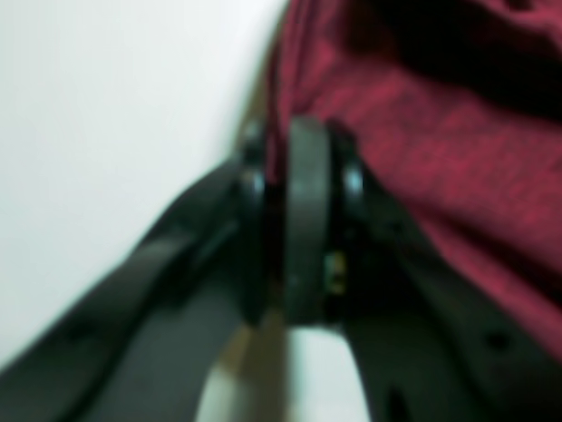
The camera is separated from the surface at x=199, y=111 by 0.13 m.
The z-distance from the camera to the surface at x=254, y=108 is 0.13 m.
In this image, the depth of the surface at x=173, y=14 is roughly 0.13 m.
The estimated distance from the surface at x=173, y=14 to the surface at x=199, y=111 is 0.03 m.
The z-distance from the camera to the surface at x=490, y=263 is 0.13 m.
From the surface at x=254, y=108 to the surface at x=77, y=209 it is 0.05 m.
